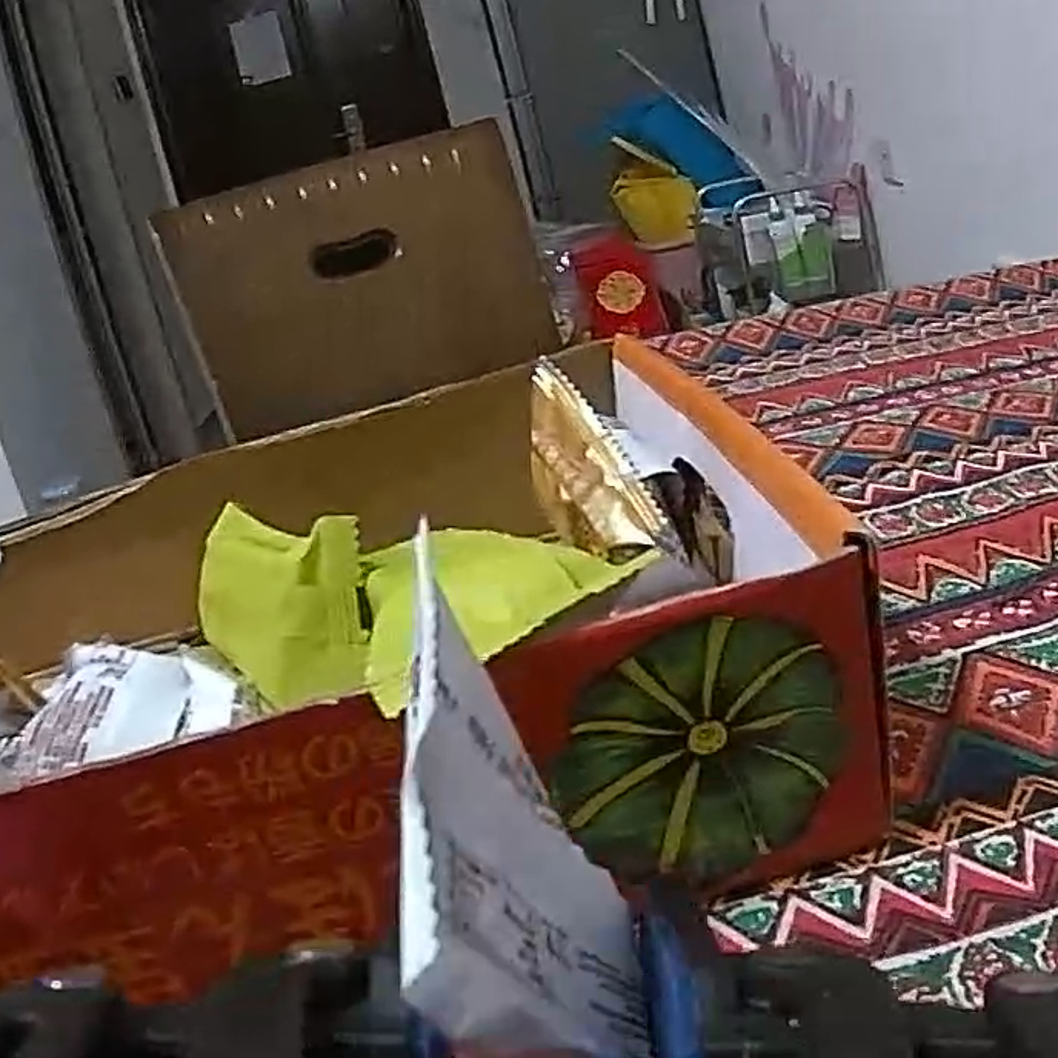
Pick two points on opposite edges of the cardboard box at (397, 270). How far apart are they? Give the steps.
Actual size: about 37.5 cm
Endpoints: (194, 331), (532, 230)
Size in pixels = sqrt((532 - 194)^2 + (331 - 230)^2) = 353 px
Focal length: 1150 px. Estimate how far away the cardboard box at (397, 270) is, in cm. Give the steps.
Distance from the camera = focal length * actual size / size in pixels = 1150 * 37.5 / 353 = 122.2 cm
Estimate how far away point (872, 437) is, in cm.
45.7
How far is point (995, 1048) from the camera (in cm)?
8.6
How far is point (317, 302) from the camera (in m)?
1.14
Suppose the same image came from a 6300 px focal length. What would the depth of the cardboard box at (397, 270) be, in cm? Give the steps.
Distance from the camera = focal length * actual size / size in pixels = 6300 * 37.5 / 353 = 669.3 cm
